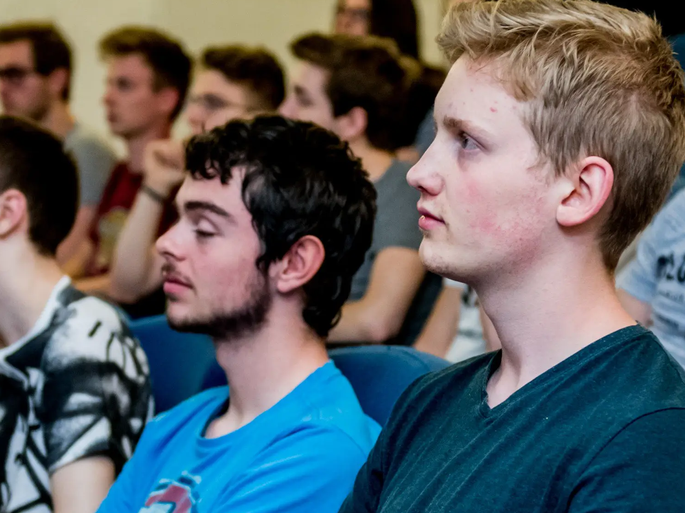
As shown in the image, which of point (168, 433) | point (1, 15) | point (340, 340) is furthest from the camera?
point (1, 15)

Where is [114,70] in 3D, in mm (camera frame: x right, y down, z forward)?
(-739, -600, 5088)

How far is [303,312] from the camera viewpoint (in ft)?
6.99

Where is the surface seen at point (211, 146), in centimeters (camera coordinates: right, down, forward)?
(-19, -16, 223)

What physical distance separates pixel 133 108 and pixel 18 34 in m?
0.56

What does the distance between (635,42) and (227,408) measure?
35.4 inches

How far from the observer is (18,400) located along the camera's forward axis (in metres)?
2.55

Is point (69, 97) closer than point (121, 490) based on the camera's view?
No

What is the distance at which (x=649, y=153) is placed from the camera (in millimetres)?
1521

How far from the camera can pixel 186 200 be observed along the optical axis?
7.27 feet

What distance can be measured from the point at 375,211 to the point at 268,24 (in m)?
4.41

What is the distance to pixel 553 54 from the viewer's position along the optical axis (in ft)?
4.94

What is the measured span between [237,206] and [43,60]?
130 inches

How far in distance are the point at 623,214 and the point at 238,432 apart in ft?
2.36

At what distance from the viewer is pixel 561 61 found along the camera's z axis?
4.93 feet

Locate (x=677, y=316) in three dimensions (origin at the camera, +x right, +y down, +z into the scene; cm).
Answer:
(60, 11, 269)

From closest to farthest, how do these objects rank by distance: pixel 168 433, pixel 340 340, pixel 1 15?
pixel 168 433 → pixel 340 340 → pixel 1 15

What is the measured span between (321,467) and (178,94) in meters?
3.34

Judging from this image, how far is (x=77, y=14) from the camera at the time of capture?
6.49 m

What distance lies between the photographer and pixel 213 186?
2.19 metres

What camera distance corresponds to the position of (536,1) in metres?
1.56

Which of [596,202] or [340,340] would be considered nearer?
[596,202]
